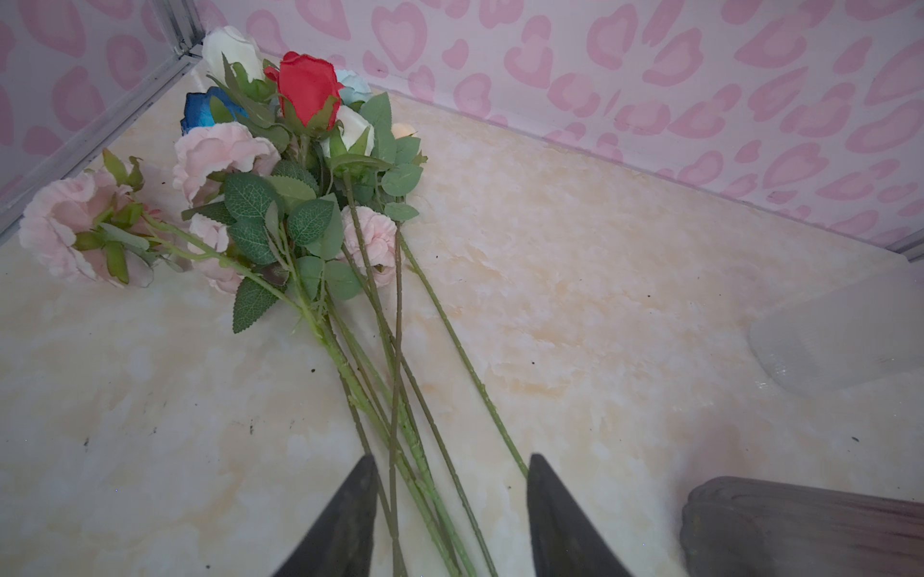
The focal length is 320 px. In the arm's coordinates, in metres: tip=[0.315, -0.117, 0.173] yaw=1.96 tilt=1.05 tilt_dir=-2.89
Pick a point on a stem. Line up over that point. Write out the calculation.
Stem: at (479, 385)
Where the gripper would land: (394, 495)
Gap right in the picture ≈ 0.066 m
Gap up in the picture ≈ 0.076 m
Picture right, in the arm's axes = (cos(yaw), sin(yaw)) = (cos(1.96), sin(1.96)) = (-0.379, 0.925)
Picture up, in the arm's axes = (-sin(yaw), cos(yaw)) = (-0.925, -0.379)
Move = gap right · picture right + gap up · picture up = 0.066 · (-0.379, 0.925) + 0.076 · (-0.925, -0.379) = (-0.095, 0.032) m
Target = tip + move = (0.315, -0.117) + (-0.095, 0.032) = (0.220, -0.085) m
Length of the move = √((-0.095)² + 0.032²) = 0.100 m
Already lined up (within 0.02 m)? 0.100 ≥ 0.02, so no
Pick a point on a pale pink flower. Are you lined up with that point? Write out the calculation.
Pale pink flower: at (223, 147)
Where the gripper would land: (394, 495)
Gap right in the picture ≈ -0.148 m
Gap up in the picture ≈ 0.202 m
Picture right, in the arm's axes = (cos(yaw), sin(yaw)) = (cos(1.96), sin(1.96)) = (-0.379, 0.925)
Picture up, in the arm's axes = (-sin(yaw), cos(yaw)) = (-0.925, -0.379)
Move = gap right · picture right + gap up · picture up = -0.148 · (-0.379, 0.925) + 0.202 · (-0.925, -0.379) = (-0.131, -0.213) m
Target = tip + move = (0.315, -0.117) + (-0.131, -0.213) = (0.184, -0.330) m
Length of the move = √((-0.131)² + (-0.213)²) = 0.250 m
Lined up (within 0.02 m)? 0.250 ≥ 0.02, so no
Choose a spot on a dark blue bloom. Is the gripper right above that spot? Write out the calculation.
Dark blue bloom: at (197, 111)
Where the gripper would land: (394, 495)
Gap right in the picture ≈ -0.203 m
Gap up in the picture ≈ 0.279 m
Picture right, in the arm's axes = (cos(yaw), sin(yaw)) = (cos(1.96), sin(1.96)) = (-0.379, 0.925)
Picture up, in the arm's axes = (-sin(yaw), cos(yaw)) = (-0.925, -0.379)
Move = gap right · picture right + gap up · picture up = -0.203 · (-0.379, 0.925) + 0.279 · (-0.925, -0.379) = (-0.181, -0.294) m
Target = tip + move = (0.315, -0.117) + (-0.181, -0.294) = (0.134, -0.411) m
Length of the move = √((-0.181)² + (-0.294)²) = 0.345 m
Lined up (within 0.02 m)? 0.345 ≥ 0.02, so no
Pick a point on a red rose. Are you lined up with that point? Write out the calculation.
Red rose: at (306, 77)
Where the gripper would land: (394, 495)
Gap right in the picture ≈ -0.100 m
Gap up in the picture ≈ 0.262 m
Picture right, in the arm's axes = (cos(yaw), sin(yaw)) = (cos(1.96), sin(1.96)) = (-0.379, 0.925)
Picture up, in the arm's axes = (-sin(yaw), cos(yaw)) = (-0.925, -0.379)
Move = gap right · picture right + gap up · picture up = -0.100 · (-0.379, 0.925) + 0.262 · (-0.925, -0.379) = (-0.204, -0.192) m
Target = tip + move = (0.315, -0.117) + (-0.204, -0.192) = (0.111, -0.309) m
Length of the move = √((-0.204)² + (-0.192)²) = 0.280 m
Lined up (within 0.02 m)? 0.280 ≥ 0.02, so no
